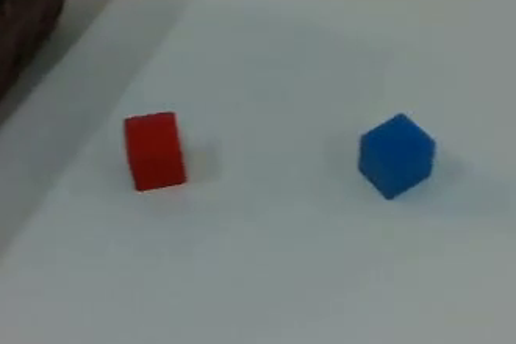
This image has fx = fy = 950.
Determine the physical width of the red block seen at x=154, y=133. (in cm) around 2.8 cm
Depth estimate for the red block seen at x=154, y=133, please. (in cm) around 50.2 cm
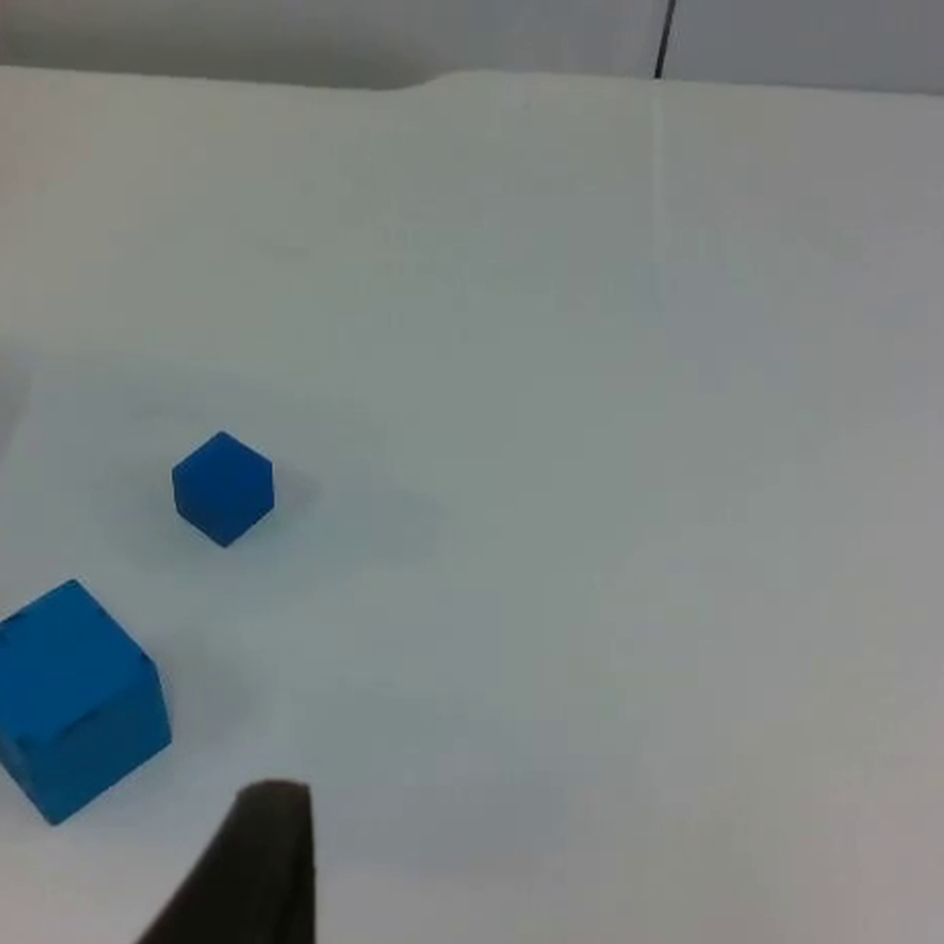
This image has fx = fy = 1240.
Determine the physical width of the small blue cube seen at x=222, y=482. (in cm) around 4.0 cm
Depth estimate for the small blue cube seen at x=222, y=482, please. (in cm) around 48.3 cm
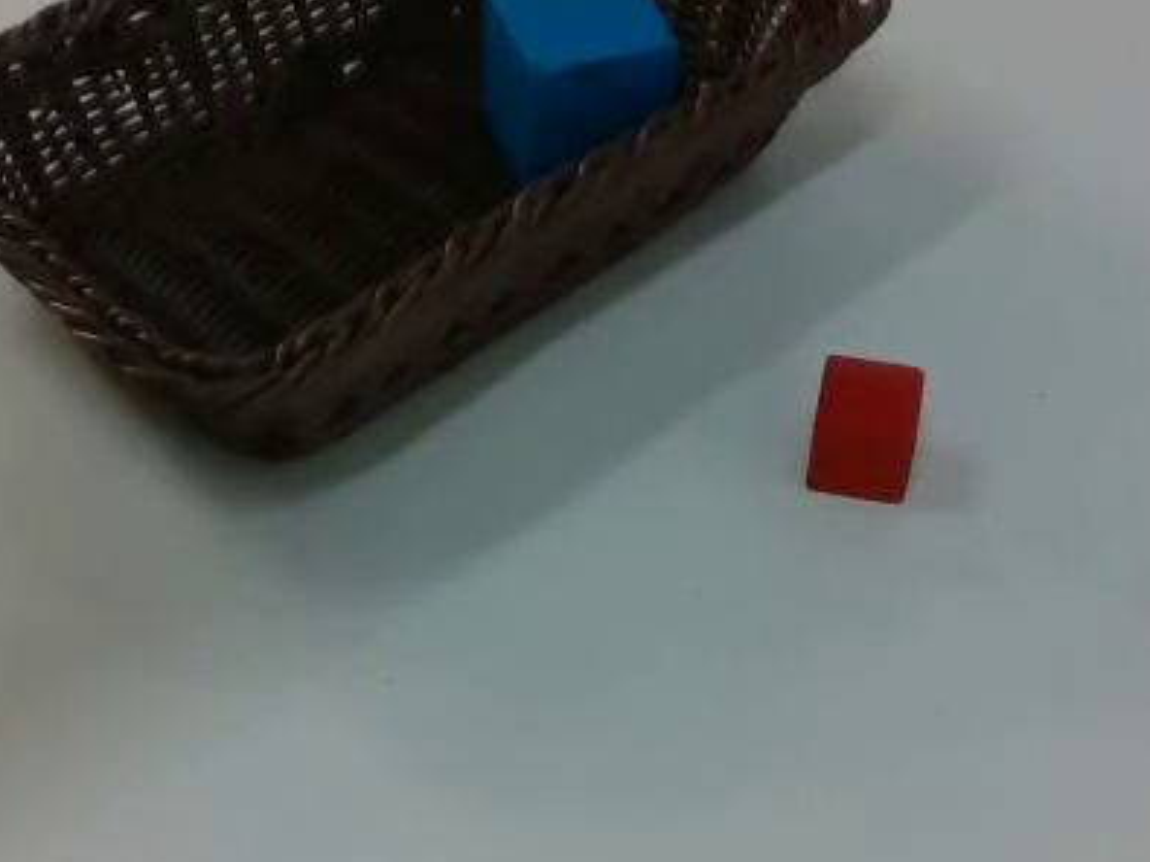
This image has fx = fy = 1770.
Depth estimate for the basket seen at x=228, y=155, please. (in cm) around 63.0 cm
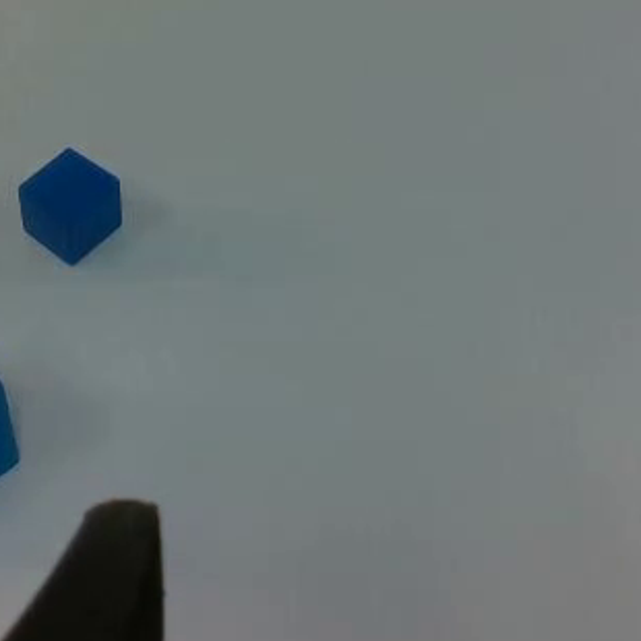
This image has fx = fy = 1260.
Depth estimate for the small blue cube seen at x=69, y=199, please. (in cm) around 48.3 cm
